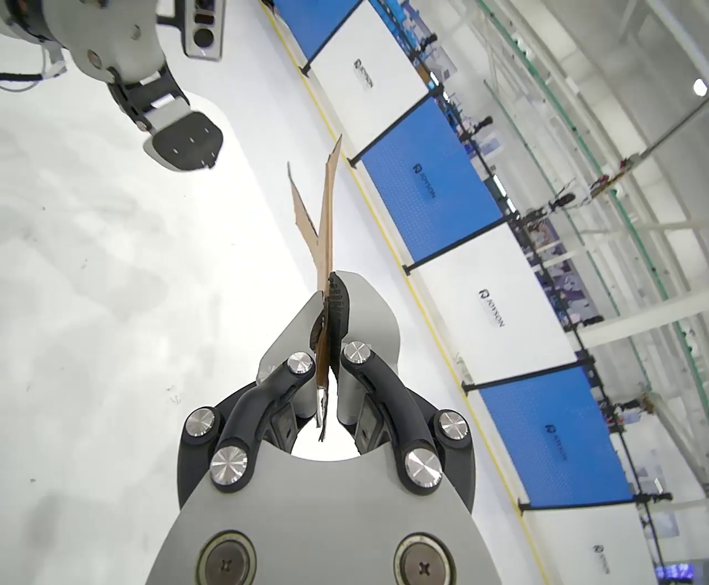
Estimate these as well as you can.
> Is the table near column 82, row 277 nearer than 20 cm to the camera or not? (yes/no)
No
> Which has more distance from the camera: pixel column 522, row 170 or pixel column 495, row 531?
Pixel column 522, row 170
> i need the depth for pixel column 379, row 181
307 cm
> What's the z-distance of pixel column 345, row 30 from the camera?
281 cm
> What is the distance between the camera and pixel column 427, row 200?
285 cm
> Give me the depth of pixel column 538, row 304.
246 cm
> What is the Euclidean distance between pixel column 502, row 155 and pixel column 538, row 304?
370 cm
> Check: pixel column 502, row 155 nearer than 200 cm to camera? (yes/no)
No
